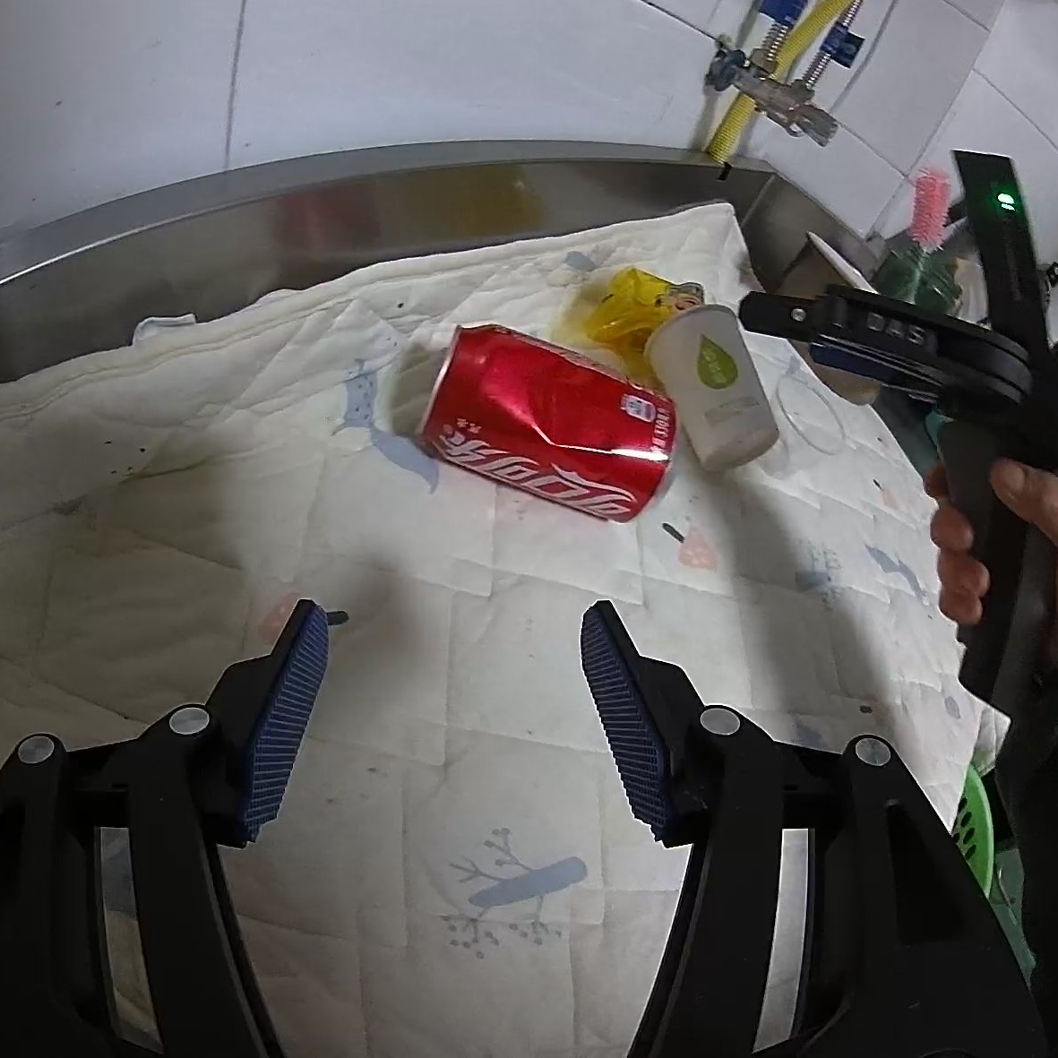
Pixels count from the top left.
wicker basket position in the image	wicker basket not found
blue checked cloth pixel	not found
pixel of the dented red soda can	[549, 420]
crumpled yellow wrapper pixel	[621, 306]
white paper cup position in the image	[714, 395]
